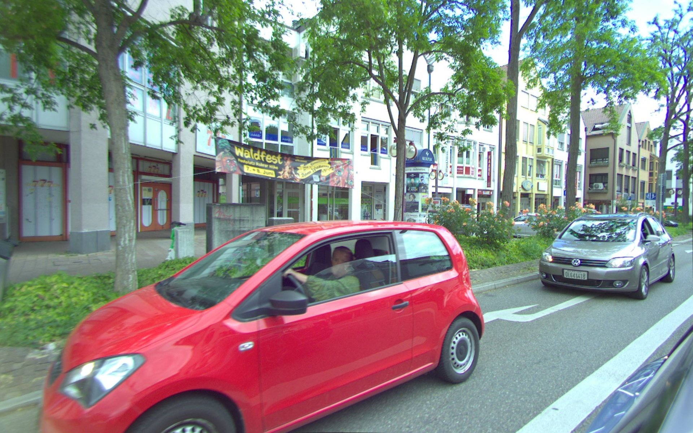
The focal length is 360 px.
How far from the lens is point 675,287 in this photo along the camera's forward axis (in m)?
7.43

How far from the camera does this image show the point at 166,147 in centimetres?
1323

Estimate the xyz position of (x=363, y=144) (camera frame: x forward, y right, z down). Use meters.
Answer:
(26.39, 1.59, -4.78)

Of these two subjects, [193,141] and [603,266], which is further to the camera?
[193,141]

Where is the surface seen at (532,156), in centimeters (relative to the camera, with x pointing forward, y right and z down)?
(3654, 1941, -549)

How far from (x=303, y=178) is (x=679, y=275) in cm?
880

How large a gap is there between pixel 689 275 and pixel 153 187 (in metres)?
19.2

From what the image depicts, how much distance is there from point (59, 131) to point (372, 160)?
1856 cm

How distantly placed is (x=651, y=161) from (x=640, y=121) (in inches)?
366

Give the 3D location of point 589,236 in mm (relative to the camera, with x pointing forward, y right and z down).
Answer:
(7267, 5022, 476)

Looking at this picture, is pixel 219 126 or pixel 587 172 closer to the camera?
pixel 219 126

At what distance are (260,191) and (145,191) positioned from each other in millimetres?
9094

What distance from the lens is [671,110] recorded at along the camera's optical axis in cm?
2649

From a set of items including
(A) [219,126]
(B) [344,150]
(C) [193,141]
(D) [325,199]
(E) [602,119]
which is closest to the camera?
(A) [219,126]

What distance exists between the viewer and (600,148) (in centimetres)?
4776

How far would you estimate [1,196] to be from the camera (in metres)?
11.0

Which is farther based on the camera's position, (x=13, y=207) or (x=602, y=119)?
(x=602, y=119)

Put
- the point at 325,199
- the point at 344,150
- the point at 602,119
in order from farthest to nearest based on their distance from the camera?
the point at 602,119
the point at 325,199
the point at 344,150

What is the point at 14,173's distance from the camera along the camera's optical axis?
36.6 ft

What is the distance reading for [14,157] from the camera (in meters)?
11.2

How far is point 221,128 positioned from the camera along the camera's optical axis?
301 inches

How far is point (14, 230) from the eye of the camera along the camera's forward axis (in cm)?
1119

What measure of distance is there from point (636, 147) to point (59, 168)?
64073mm
